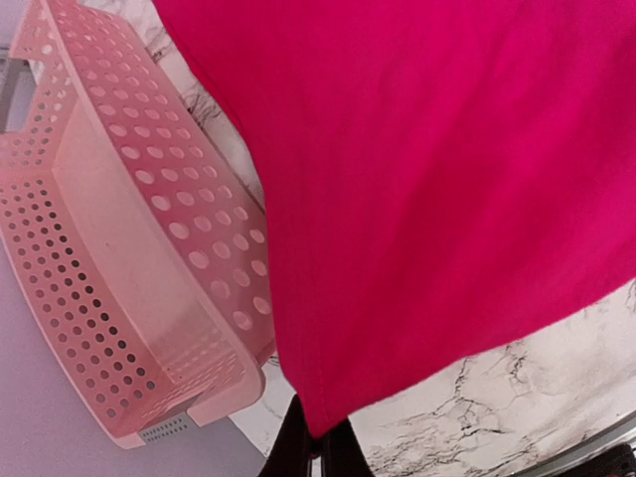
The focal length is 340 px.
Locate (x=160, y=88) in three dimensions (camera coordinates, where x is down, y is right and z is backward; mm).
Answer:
(-91, -97, -185)

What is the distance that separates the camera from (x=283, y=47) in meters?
0.162

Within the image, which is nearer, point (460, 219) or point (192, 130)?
point (460, 219)

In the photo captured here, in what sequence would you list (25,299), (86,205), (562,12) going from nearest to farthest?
(562,12)
(25,299)
(86,205)

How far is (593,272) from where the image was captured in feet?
0.409

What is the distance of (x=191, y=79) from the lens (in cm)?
19.6

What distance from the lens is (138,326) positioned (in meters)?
0.275

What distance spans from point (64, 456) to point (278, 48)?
12.73 inches

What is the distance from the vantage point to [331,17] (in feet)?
0.486

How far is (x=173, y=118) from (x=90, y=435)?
25.3cm

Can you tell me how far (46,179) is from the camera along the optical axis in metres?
0.279

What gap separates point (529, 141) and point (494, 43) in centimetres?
4.7

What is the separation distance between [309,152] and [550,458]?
0.251 m

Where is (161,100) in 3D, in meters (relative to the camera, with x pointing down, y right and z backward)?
(-0.081, -0.094, -0.181)

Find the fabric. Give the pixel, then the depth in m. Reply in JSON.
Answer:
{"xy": [447, 180], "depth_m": 0.143}

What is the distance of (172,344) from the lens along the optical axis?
0.260 metres

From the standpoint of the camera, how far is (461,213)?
14.3 centimetres

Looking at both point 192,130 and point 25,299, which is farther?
point 25,299
